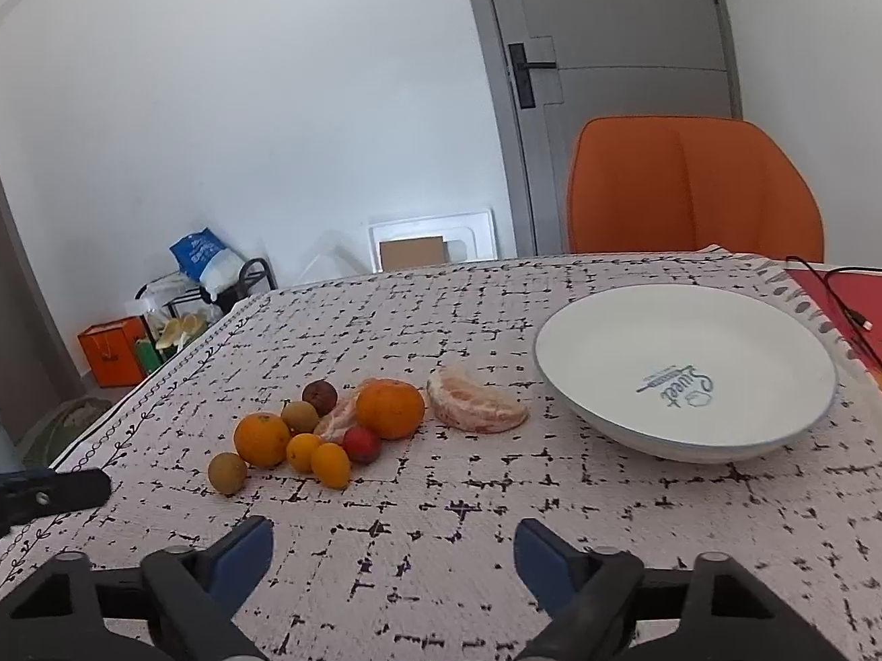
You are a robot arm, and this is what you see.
The small orange fruit at [263, 435] and the small red fruit at [360, 441] are sixty-six millimetres apart.
The estimated width of the small orange fruit at [263, 435] is thirty-seven millimetres.
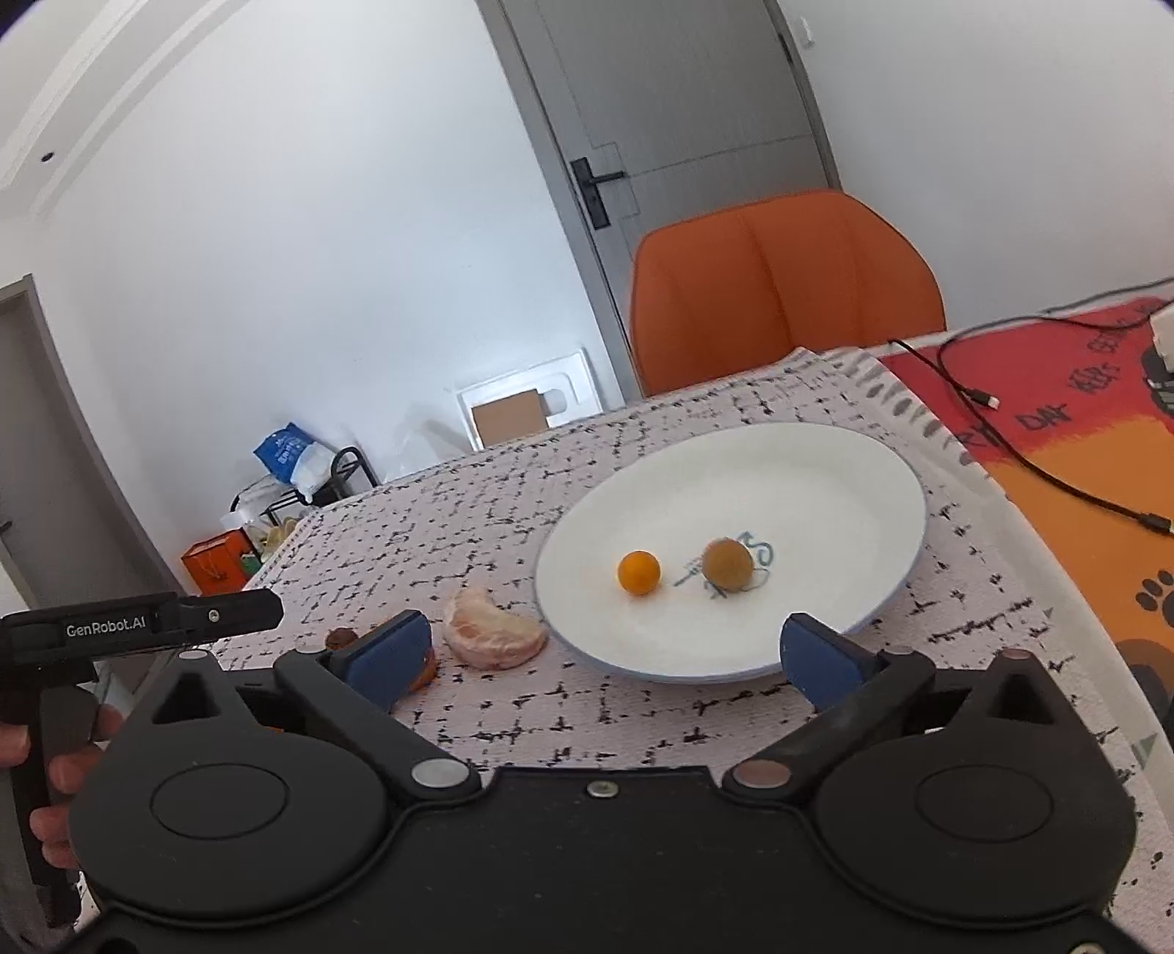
The small orange fruit at [637, 571] and the white plate at [829, 511] are one hundred fourteen millimetres apart.
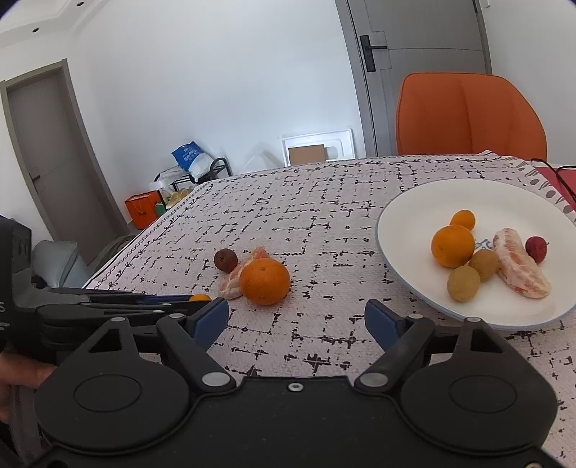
The large orange at [265, 282] and the white plate at [409, 223] are one hundred forty-seven millimetres apart.
